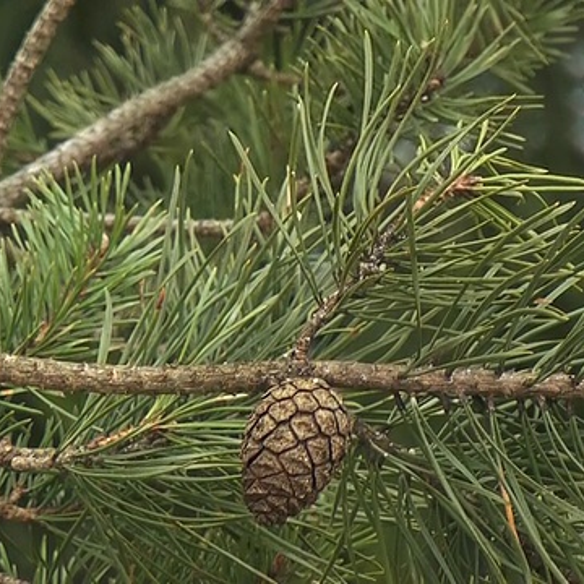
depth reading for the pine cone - 581 mm
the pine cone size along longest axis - 43 mm
